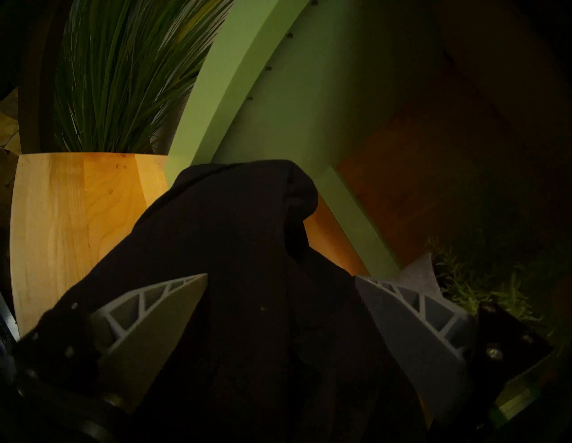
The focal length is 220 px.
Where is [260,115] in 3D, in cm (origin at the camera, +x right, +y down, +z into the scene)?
(-2.1, -9.9, 20.1)

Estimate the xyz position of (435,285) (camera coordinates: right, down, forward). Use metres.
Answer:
(0.158, 0.068, 0.206)

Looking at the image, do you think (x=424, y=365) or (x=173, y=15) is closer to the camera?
(x=424, y=365)

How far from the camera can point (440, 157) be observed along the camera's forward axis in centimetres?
29.1

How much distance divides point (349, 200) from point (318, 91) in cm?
22.2

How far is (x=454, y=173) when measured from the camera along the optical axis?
28.0 cm

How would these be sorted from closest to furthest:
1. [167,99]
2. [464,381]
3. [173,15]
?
[464,381] → [173,15] → [167,99]

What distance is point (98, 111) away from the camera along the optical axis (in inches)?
18.73

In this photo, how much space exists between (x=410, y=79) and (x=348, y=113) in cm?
10.4

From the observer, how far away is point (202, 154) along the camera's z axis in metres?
0.189

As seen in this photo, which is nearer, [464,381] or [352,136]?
[464,381]

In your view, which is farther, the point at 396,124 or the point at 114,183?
the point at 396,124

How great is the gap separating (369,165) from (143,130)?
64.9cm

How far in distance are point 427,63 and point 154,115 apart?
66.0 cm

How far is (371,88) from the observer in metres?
0.246

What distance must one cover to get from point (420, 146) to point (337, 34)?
228 millimetres

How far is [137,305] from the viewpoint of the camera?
72 millimetres

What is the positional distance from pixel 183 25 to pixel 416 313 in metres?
0.667

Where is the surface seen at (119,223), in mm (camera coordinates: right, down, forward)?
(-147, 3, 181)

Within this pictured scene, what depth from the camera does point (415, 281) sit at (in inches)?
9.16

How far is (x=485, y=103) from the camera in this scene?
235mm

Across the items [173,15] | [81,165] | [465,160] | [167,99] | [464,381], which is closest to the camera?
[464,381]

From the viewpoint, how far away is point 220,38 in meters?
0.143
